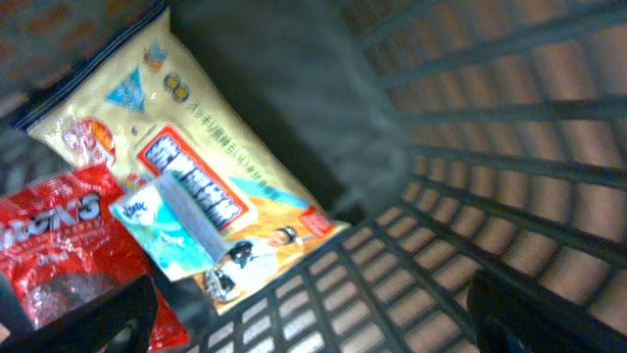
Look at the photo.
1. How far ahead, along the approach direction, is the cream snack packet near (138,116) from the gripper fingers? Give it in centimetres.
approximately 15.7 cm
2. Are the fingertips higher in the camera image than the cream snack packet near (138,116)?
no
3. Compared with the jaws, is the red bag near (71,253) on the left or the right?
left
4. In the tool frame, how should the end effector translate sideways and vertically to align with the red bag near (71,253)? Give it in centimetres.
left: 18.8 cm; down: 8.7 cm
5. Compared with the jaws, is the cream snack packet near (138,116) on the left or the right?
left
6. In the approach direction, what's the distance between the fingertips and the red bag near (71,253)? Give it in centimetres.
approximately 12.1 cm
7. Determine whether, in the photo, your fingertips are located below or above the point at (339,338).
above
